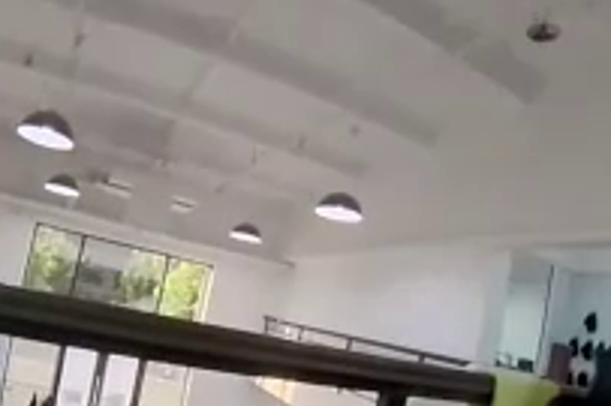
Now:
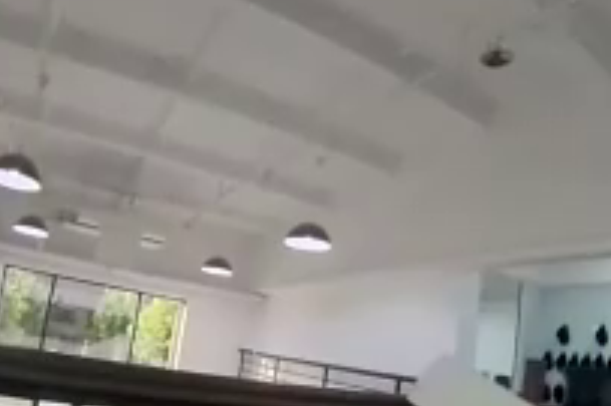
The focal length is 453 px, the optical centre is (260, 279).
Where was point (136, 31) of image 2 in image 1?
out of view
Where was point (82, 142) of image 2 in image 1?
[116, 103]
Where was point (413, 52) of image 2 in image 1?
[456, 23]
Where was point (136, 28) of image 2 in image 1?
out of view
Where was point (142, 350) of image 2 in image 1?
[168, 312]
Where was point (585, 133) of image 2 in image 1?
out of view
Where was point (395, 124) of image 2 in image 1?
[434, 97]
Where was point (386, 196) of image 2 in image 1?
[421, 170]
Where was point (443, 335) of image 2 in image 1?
[471, 313]
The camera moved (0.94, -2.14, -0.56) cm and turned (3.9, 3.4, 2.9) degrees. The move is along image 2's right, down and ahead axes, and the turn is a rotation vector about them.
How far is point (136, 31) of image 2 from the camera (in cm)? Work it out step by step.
Same point in image 1: out of view, so can't triangulate
Estimated depth ≈ 381.4 cm
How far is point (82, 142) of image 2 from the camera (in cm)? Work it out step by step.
Same point in image 1: (116, 103)
Lens distortion: too large to triangulate
Estimated depth ≈ 536.1 cm
